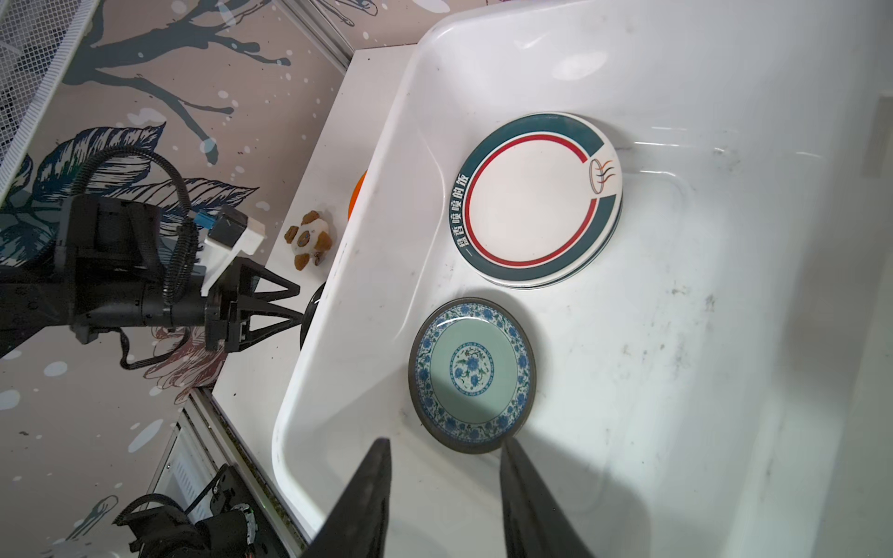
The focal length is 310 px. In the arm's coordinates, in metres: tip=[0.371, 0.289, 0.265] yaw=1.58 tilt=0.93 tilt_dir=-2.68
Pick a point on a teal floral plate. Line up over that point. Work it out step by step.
Teal floral plate: pixel (473, 375)
Where the gripper would land: (576, 410)
Gap right in the image ≈ -0.103 m
Gap up in the image ≈ 0.033 m
Image right, in the arm's axes = (cos(yaw), sin(yaw)) = (cos(1.58), sin(1.58)) = (-0.009, 1.000)
Image up, in the arm's axes = (-sin(yaw), cos(yaw)) = (-1.000, -0.009)
Move = gap right × image right + gap up × image up = -0.103 × (-0.009, 1.000) + 0.033 × (-1.000, -0.009) = (-0.032, -0.103) m
Goal = tip + move = (0.371, 0.289) + (-0.032, -0.103) = (0.339, 0.186) m
Distance to move = √((-0.032)² + (-0.103)²) = 0.108 m
Lined up before moving (within 0.02 m)? 0.108 ≥ 0.02, so no
